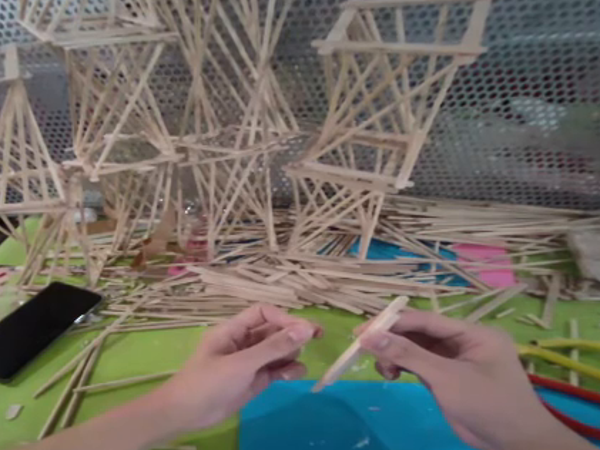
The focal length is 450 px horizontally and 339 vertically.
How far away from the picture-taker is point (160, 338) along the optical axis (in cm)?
41.9

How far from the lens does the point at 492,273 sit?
22.76 inches

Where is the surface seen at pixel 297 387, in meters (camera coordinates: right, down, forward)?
(0.001, 0.184, 0.369)

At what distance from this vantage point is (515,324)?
0.491m

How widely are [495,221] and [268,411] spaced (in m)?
0.473

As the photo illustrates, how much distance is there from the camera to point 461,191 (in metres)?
0.725

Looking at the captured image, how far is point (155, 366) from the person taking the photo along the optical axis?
37.6 cm

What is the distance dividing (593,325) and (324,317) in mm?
256

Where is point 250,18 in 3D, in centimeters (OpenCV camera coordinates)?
(-5.5, -24.5, 49.7)

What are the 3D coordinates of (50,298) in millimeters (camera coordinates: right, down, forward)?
(-332, 121, 539)

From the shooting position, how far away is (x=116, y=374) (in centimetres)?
36.1

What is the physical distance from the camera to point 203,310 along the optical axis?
1.521 feet

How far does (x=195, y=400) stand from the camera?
0.877 feet

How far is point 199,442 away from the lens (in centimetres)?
30.2
